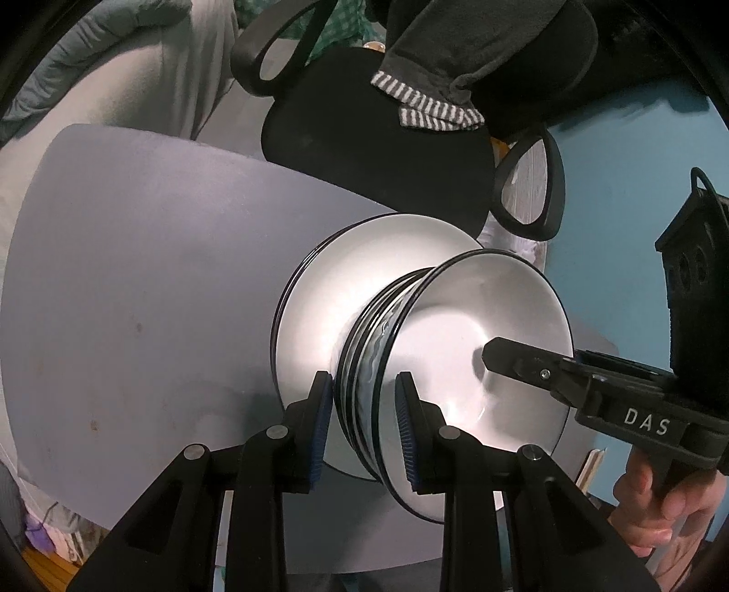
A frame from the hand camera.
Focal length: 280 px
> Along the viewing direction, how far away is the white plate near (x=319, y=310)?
6.4 inches
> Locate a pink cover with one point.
not in view
